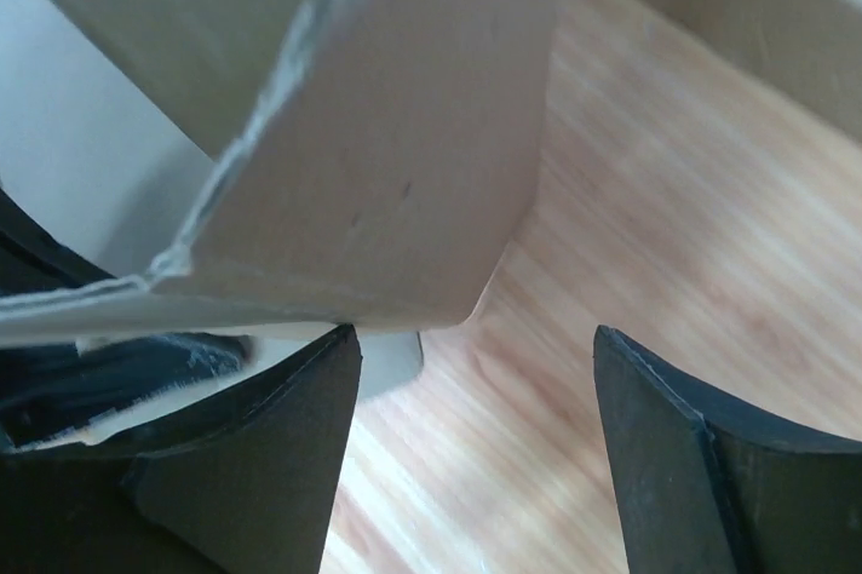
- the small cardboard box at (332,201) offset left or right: Left: 2 centimeters.
